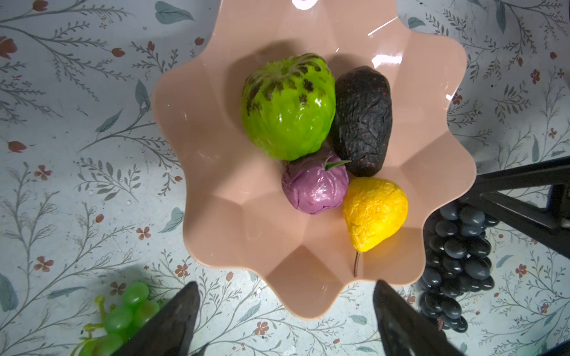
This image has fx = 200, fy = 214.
If y grows downward from the top of the photo, does the bumpy lime-green fruit at (288, 95) have a bigger y than the small purple fruit at (315, 177)? No.
Seen from the camera, to align the gripper with the dark avocado, should I move the dark avocado right or left? Left.
Would a small move of the gripper to the camera's right take it farther from the dark avocado? No.
